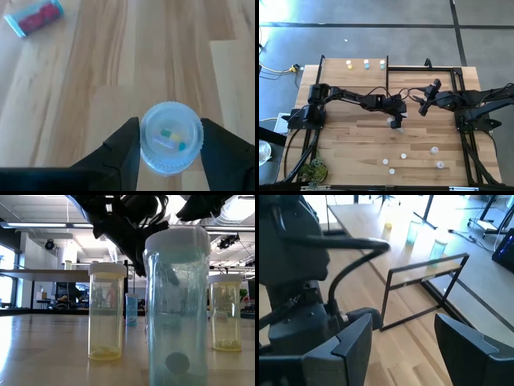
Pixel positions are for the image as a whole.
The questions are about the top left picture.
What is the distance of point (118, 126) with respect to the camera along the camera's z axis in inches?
8.03

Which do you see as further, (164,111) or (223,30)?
(223,30)

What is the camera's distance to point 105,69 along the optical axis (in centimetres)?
23.4

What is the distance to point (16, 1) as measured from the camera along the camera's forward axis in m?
0.305

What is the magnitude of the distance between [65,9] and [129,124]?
0.244m

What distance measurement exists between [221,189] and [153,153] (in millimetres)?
34

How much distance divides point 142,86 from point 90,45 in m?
0.084

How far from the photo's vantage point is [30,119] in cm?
22.1

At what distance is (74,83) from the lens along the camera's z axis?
0.763 feet

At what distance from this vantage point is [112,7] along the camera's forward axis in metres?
0.275

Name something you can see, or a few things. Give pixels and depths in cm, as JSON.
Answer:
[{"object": "pale-blue medicine bottle", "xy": [170, 143], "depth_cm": 9.8}]

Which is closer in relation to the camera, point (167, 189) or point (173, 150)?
point (173, 150)

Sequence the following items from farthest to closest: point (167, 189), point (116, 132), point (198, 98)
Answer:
point (198, 98) > point (167, 189) > point (116, 132)

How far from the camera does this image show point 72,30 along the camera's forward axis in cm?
26.6

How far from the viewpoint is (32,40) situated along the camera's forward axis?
0.268m

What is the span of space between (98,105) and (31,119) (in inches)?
2.70

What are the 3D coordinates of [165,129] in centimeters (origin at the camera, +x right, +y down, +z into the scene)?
(1.9, 1.7, 10.0)

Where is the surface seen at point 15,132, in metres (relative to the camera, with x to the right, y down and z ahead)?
(-0.109, 0.037, 0.217)
